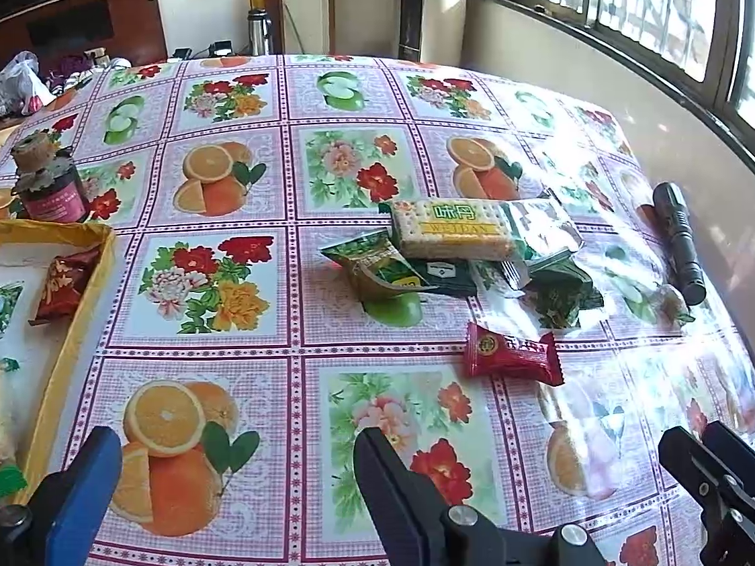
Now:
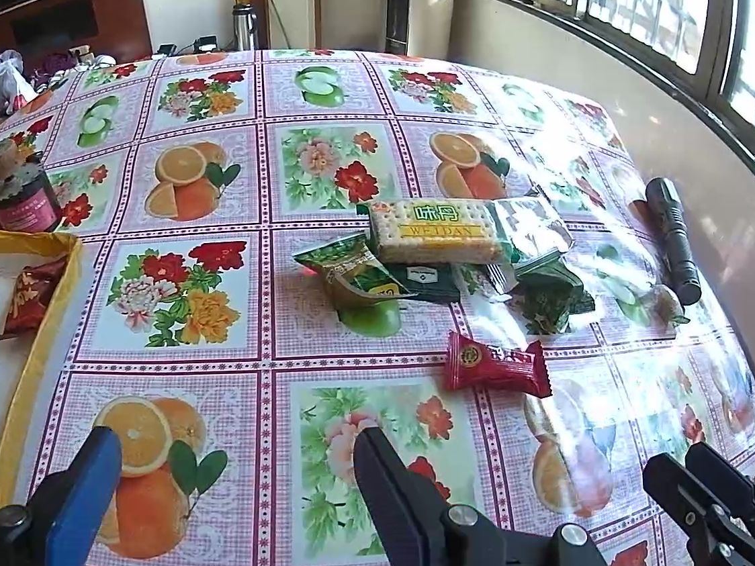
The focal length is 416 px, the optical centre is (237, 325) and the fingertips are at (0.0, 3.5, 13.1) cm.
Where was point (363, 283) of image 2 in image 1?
[387, 275]
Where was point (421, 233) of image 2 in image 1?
[440, 231]
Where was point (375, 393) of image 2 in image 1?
[399, 378]
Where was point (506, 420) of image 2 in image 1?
[521, 407]
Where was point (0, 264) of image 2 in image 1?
[30, 253]
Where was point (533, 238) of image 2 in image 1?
[544, 237]
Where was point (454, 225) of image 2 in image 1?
[471, 223]
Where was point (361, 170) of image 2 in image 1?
[381, 171]
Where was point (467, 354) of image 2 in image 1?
[485, 344]
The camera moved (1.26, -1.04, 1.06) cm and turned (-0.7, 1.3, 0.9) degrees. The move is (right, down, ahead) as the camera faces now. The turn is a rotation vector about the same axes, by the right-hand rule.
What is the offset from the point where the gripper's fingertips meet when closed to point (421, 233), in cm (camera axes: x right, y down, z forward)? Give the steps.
Same point in image 1: (440, 231)
Lens distortion: too large to triangulate
Depth by eye ≈ 24.1 cm
Right of the camera ≈ 11.7 cm
Down from the camera ≈ -5.8 cm
From the fingertips = (right, down, depth) − fingertips = (11.7, -5.8, 24.1) − (0.0, 3.5, 13.1) = (11.7, -9.3, 11.0) cm
Between the fingers? no
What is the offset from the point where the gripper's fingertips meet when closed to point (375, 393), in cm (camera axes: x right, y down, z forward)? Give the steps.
Same point in image 1: (399, 378)
Lens distortion: small
With the camera's turn undone = (399, 378) rotated by (0.7, -1.3, -0.9) degrees = (389, 370)
Shift in y = 370 − 393 = -23 px
Pixels from centre = 370 − 325 = 45 px
Depth = (focal length × move down − pixels from centre × move ahead) / shift = (416 × (-1.04) − 45 × 1.06) / (-23) = (-432.64 − 47.7) / (-23) = -480.34 / (-23) = 20.9 cm
Right of the camera ≈ 7.3 cm
Down from the camera ≈ 3.6 cm
From the fingertips = (right, down, depth) − fingertips = (7.3, 3.6, 20.9) − (0.0, 3.5, 13.1) = (7.3, 0.1, 7.8) cm
Between the fingers? no
